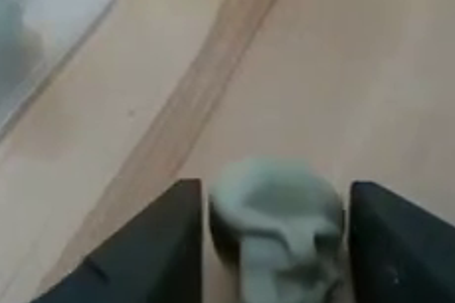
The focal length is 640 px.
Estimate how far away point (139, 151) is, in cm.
13.4
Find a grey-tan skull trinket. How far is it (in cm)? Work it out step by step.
Pixel: (277, 260)
Edges: (238, 268), (341, 268)
Size in the image = 341 - 238 = 103 px
Physical size ≈ 1.6 cm
Distance from the camera = focal length × physical size / size in the image = 640 × 1.6 / 103 = 9.9 cm
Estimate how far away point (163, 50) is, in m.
0.15
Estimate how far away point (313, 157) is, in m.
0.12
